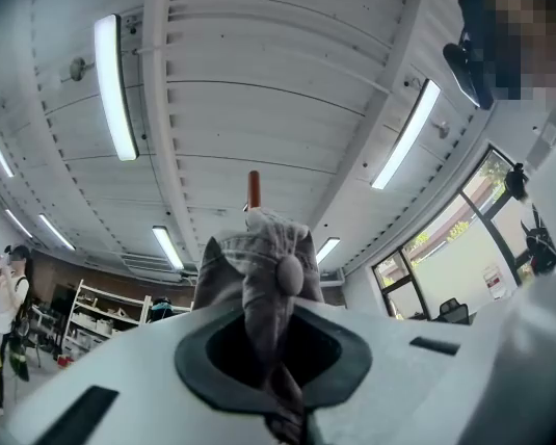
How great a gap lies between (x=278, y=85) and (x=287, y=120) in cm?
31.2

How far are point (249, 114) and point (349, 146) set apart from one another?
3.515ft

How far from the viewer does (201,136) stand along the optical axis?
4.214 ft

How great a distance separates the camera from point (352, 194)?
6.808 ft

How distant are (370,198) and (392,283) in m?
2.240

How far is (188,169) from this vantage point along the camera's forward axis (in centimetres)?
153.0

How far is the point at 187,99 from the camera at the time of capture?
1006 millimetres

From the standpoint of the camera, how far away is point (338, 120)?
1313mm

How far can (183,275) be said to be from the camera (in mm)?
3142

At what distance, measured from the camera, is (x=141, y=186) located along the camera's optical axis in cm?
155.8

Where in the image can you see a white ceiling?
(247,61)

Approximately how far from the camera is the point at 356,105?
1.206 metres

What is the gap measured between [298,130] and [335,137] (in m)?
0.395

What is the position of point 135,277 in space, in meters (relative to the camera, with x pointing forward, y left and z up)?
(3.031, 3.646, -1.419)

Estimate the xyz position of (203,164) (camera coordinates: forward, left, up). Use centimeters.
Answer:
(151.4, 79.4, 62.1)

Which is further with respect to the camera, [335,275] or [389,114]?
[335,275]

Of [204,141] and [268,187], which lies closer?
[204,141]
